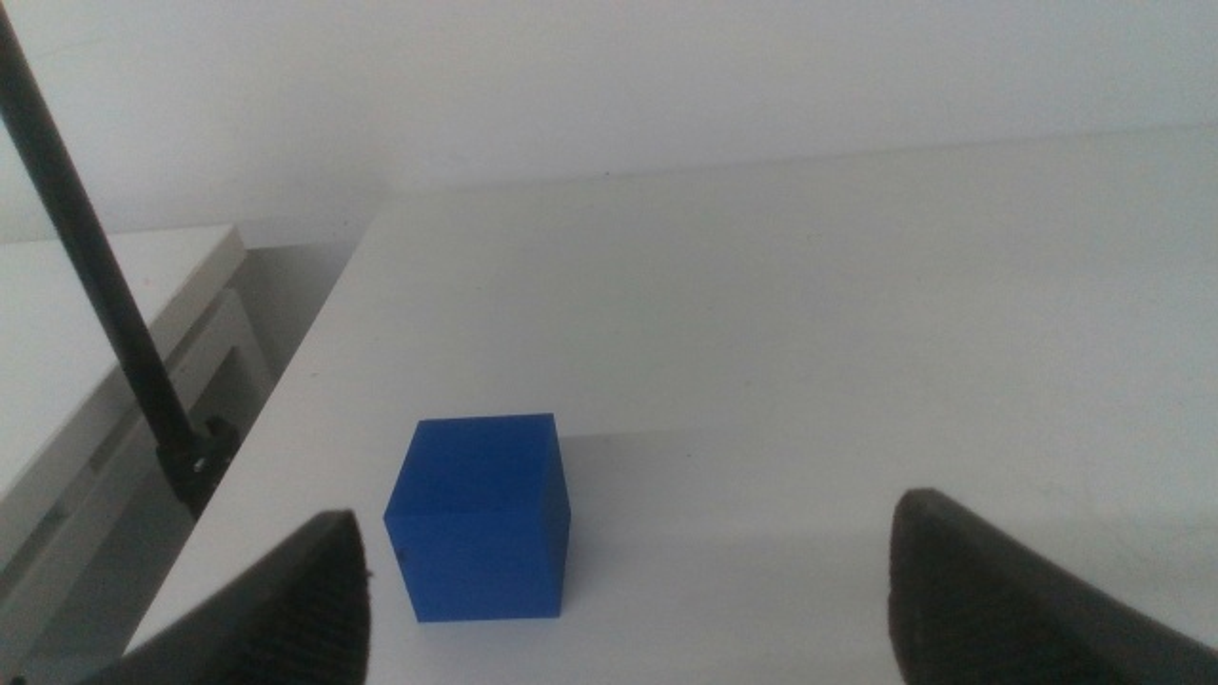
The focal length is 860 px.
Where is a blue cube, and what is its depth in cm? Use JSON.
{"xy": [482, 518], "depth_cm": 25.2}
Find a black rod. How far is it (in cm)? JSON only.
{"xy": [96, 286], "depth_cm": 39.7}
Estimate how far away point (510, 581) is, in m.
0.268
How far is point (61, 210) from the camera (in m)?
0.384
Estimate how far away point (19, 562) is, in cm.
36.6
